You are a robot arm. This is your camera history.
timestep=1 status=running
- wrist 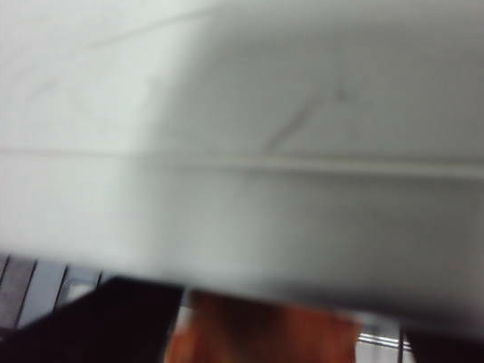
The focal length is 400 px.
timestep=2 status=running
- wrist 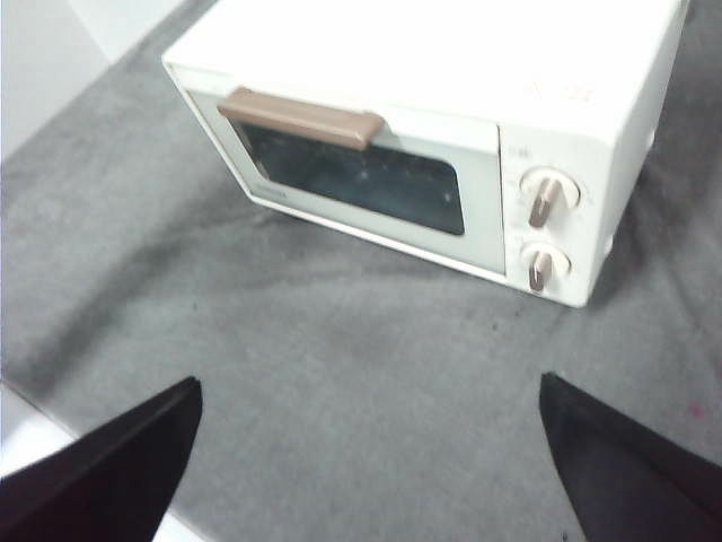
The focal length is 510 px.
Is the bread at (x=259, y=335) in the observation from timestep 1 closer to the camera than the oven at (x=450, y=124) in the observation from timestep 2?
Yep.
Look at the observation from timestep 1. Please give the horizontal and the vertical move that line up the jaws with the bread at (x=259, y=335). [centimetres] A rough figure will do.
1 centimetre left, 4 centimetres down.
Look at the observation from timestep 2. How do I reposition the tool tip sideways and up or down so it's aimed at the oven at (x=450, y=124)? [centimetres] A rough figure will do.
5 centimetres right, 4 centimetres up.
